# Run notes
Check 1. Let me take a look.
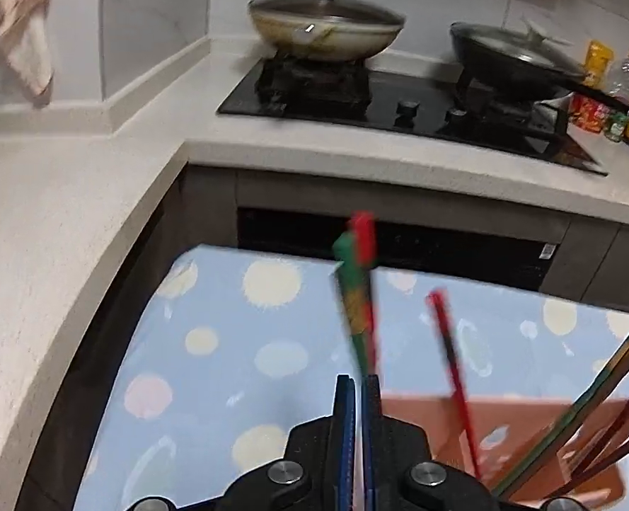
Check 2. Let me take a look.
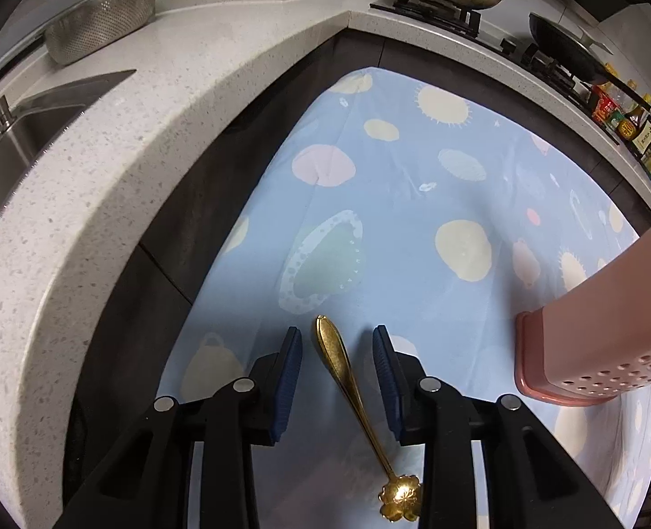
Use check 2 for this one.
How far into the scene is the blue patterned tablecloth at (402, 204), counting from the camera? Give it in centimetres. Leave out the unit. 17.8
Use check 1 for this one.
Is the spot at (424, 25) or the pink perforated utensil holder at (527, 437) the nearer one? pink perforated utensil holder at (527, 437)
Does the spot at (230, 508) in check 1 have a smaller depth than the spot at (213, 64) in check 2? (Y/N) Y.
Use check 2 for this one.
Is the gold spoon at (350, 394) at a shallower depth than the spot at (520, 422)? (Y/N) N.
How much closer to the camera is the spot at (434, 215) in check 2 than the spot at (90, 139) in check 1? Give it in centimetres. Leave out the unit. 43.6
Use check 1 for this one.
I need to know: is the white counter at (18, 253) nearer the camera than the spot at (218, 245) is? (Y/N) Y.
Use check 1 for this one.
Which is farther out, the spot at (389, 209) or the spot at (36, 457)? spot at (389, 209)
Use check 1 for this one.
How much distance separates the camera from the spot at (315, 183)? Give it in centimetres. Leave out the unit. 68.0
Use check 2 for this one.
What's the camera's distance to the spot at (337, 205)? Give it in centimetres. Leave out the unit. 17.1
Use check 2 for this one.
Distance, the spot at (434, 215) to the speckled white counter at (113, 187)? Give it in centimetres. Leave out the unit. 19.2
